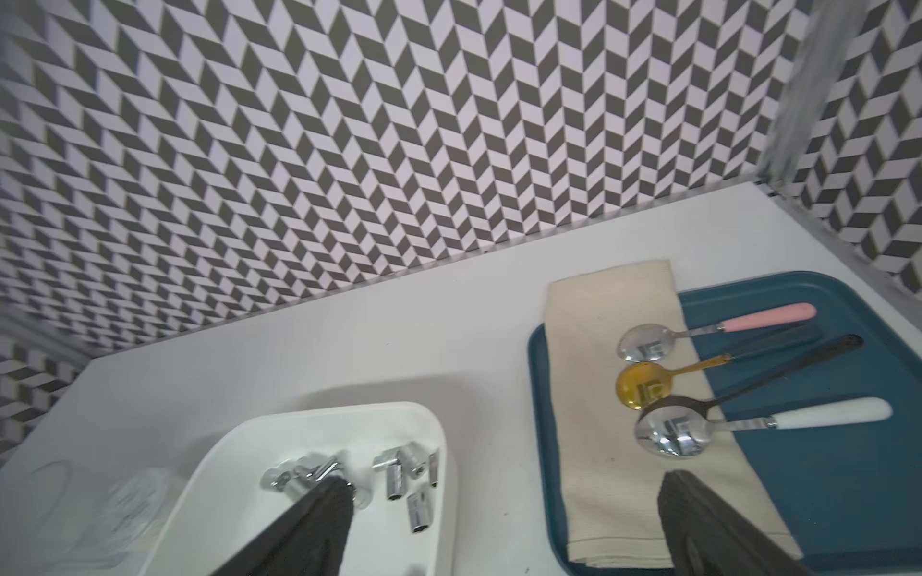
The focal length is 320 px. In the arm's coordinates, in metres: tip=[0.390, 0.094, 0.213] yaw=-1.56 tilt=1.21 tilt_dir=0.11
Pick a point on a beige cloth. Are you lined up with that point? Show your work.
Beige cloth: pixel (598, 399)
Where the gripper would land if lowered vertically: (552, 560)
Gap right in the image ≈ 0.059 m
Gap up in the image ≈ 0.109 m
Image right, in the arm's axes = (cos(yaw), sin(yaw)) = (cos(-1.56), sin(-1.56)) = (0.011, -1.000)
Image up, in the arm's axes = (-sin(yaw), cos(yaw)) = (1.000, 0.011)
Move = gap right · image right + gap up · image up = 0.059 · (0.011, -1.000) + 0.109 · (1.000, 0.011) = (0.110, -0.058) m
New position = tip + move = (0.390, 0.094) + (0.110, -0.058) = (0.500, 0.036) m
Distance to move = √(0.110² + (-0.058)²) = 0.124 m
Lined up (within 0.02 m)? 0.124 ≥ 0.02, so no
